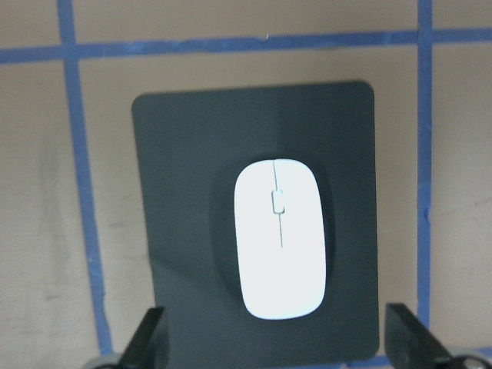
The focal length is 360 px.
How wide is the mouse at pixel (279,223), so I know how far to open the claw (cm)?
5.8 centimetres

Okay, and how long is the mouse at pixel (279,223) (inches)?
4.3 inches

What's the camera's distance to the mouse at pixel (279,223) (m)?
0.232 metres

